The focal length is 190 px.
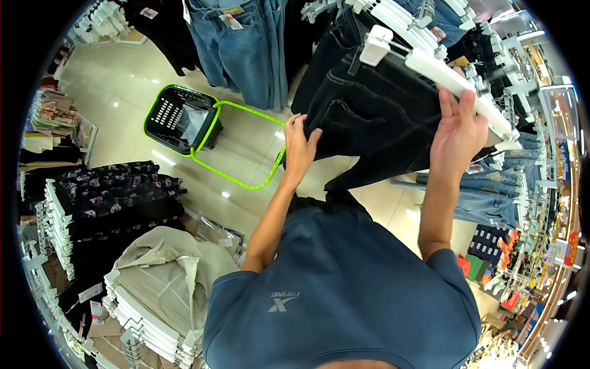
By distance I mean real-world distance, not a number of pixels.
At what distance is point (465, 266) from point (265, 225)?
2.867 metres

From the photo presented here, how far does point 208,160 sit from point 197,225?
50.7 cm

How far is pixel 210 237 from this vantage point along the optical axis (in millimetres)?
1250

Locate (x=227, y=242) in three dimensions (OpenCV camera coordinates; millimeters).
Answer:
(-591, 338, 1329)

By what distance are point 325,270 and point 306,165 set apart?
0.228 meters

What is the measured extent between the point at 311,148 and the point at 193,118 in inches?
47.62

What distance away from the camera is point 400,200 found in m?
1.691

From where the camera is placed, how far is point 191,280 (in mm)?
425

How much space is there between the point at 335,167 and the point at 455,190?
1.136 metres

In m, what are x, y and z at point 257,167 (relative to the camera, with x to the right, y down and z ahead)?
(-0.358, -0.234, 1.387)

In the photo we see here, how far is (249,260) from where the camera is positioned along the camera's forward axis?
0.381 metres

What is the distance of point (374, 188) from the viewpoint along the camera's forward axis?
4.961 ft

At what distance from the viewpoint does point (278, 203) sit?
41.2 centimetres

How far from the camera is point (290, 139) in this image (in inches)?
16.19

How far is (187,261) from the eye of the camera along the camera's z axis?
1.542 ft

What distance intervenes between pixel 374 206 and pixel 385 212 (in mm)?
188

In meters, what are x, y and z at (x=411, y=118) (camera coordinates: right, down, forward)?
(0.179, -0.134, 0.260)

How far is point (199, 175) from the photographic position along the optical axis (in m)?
1.360
